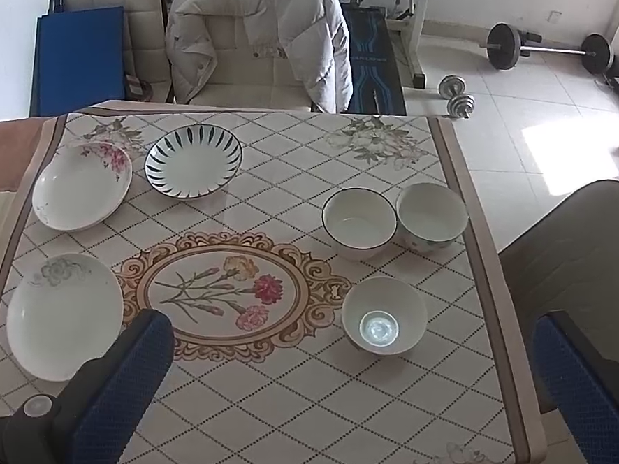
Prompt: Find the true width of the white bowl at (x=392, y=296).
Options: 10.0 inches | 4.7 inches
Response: 4.7 inches

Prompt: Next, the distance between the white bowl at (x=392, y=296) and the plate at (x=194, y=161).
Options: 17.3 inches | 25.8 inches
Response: 17.3 inches

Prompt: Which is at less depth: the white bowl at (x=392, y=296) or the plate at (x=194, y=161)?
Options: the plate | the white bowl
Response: the white bowl

